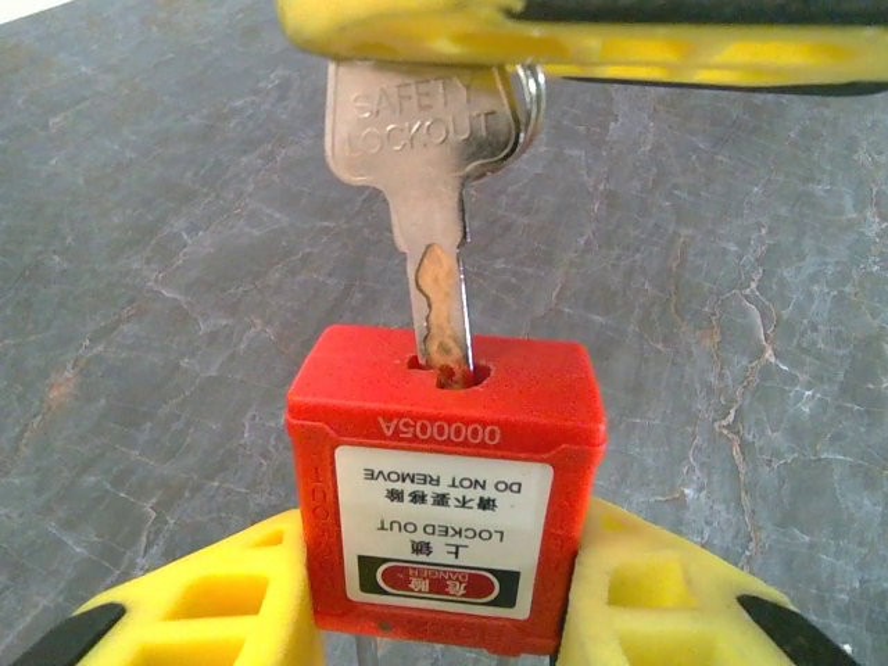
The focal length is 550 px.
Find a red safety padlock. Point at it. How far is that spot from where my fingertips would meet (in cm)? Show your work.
Where the fingertips would meet: at (444, 536), depth ≈ 9.4 cm
Red safety padlock: at (446, 498), depth ≈ 6.9 cm
Forward = object depth - fingertip depth = 6.9 - 9.4 = -2.5 cm
Right of the fingertips ≈ 0.0 cm
Down from the fingertips ≈ -1.4 cm
Straight-line distance = √(forward² + right² + down²) = √((-2.5)² + 0.0² + (-1.4)²) = 2.9 cm
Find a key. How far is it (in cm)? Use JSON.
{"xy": [414, 131], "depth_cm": 6.3}
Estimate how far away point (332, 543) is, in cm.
7.5
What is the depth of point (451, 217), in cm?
6.7
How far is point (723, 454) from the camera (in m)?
0.216
